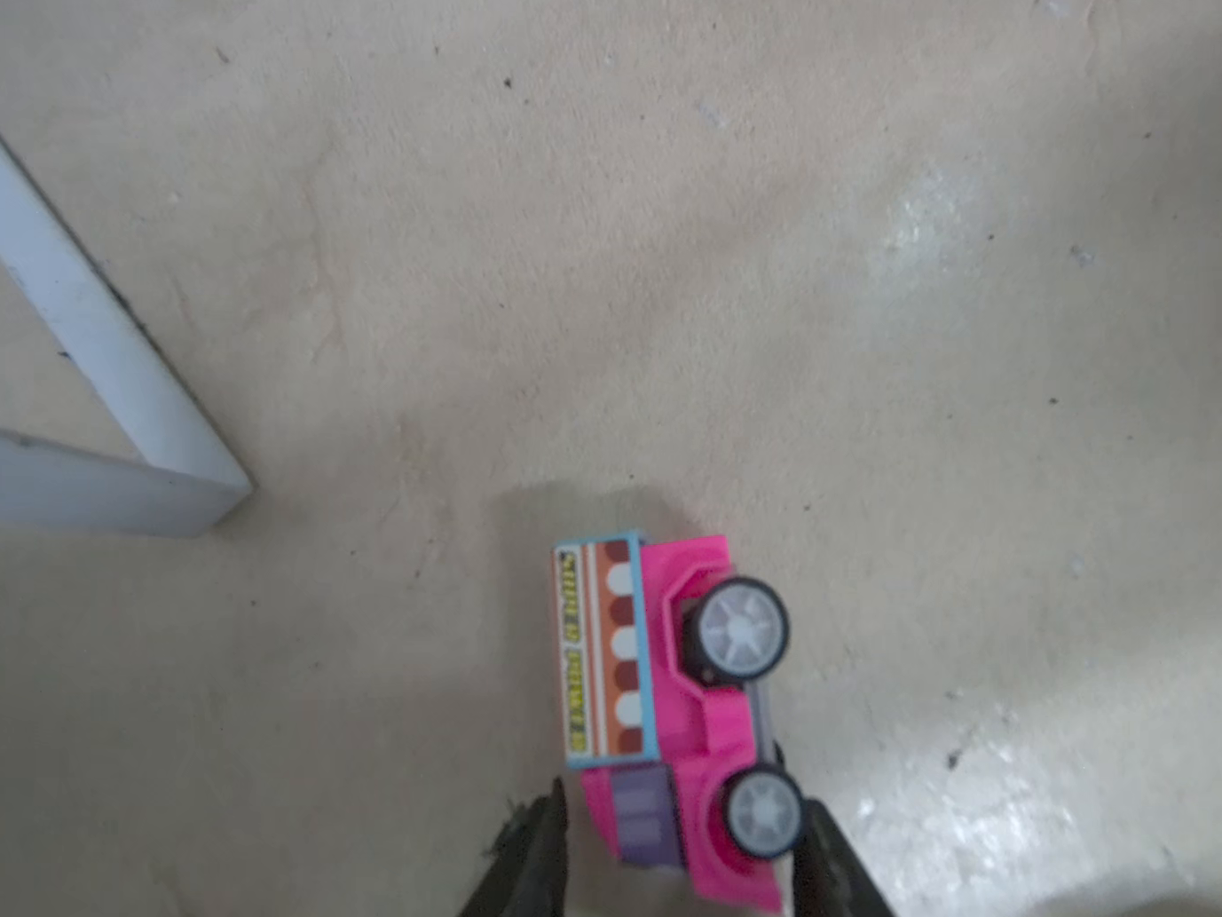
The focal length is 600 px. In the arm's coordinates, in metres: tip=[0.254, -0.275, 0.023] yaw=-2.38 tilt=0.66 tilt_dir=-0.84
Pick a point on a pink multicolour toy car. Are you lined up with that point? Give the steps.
Pink multicolour toy car: pixel (665, 702)
Going straight down, the gripper lands at: (676, 840)
Offset right in the picture ≈ -0.002 m
Offset up in the picture ≈ 0.021 m
Picture right, in the arm's axes = (cos(yaw), sin(yaw)) = (cos(-2.38), sin(-2.38)) = (-0.724, -0.690)
Picture up, in the arm's axes = (-sin(yaw), cos(yaw)) = (0.690, -0.724)
Move = offset right · picture right + offset up · picture up = -0.002 · (-0.724, -0.690) + 0.021 · (0.690, -0.724) = (0.016, -0.014) m
Goal = tip + move = (0.254, -0.275) + (0.016, -0.014) = (0.270, -0.289) m
Distance to move = √(0.016² + (-0.014)²) = 0.021 m
Lined up (within 0.02 m)? 0.021 ≥ 0.02, so no
